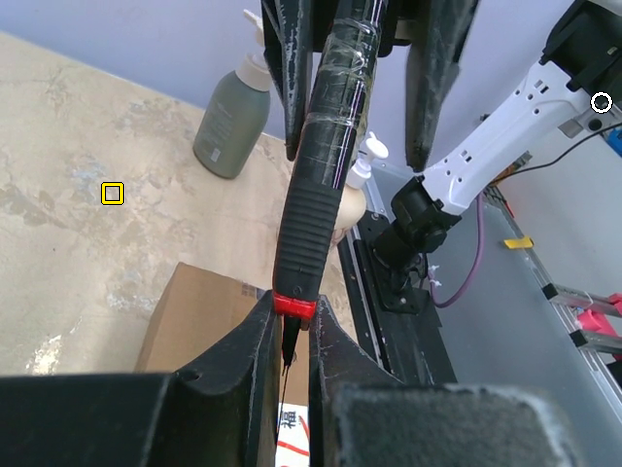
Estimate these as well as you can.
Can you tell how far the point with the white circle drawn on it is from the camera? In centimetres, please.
39 cm
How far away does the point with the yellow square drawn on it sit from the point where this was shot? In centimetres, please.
43 cm
